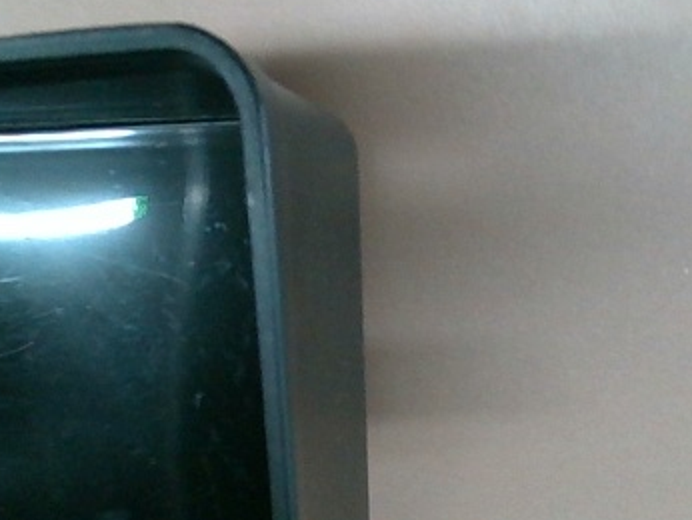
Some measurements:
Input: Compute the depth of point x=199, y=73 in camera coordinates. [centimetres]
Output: 15.1 centimetres or so.
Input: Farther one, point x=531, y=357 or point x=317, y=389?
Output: I'd go with point x=531, y=357.
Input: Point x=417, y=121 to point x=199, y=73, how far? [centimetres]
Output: About 10.5 centimetres apart.
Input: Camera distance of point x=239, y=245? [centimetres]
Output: It's roughly 23.8 centimetres from the lens.
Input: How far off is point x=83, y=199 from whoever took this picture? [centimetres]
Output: 24.7 centimetres, roughly.
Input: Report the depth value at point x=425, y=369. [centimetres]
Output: The camera is 26.7 centimetres from point x=425, y=369.
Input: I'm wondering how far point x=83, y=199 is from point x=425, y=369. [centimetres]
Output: Around 12.6 centimetres.
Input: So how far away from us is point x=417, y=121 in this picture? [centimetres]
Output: It's about 24.3 centimetres away.
